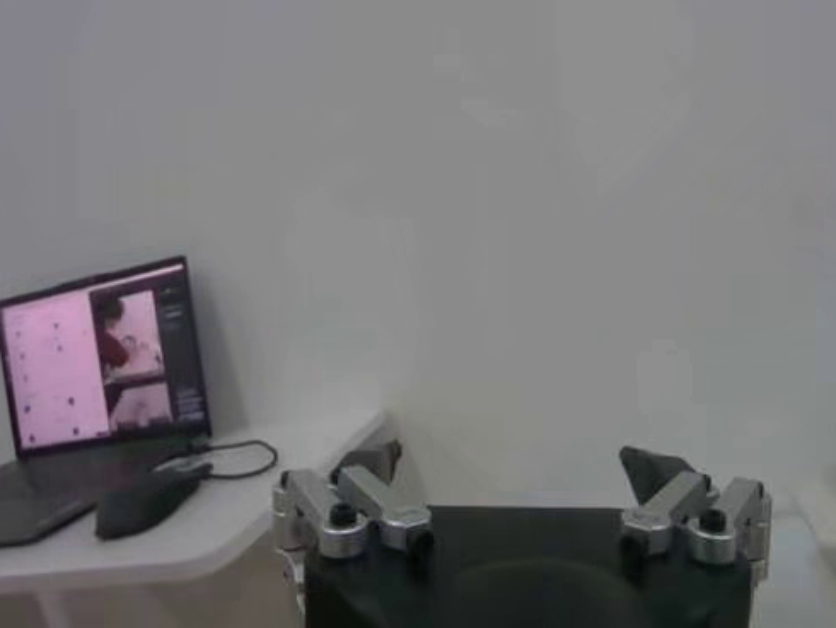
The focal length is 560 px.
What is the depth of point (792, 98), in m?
0.613
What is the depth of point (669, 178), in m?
0.652
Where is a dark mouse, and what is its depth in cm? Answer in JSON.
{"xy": [137, 507], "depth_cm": 50.5}
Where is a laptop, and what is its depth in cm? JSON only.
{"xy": [103, 374], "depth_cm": 81.2}
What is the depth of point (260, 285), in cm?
78.6
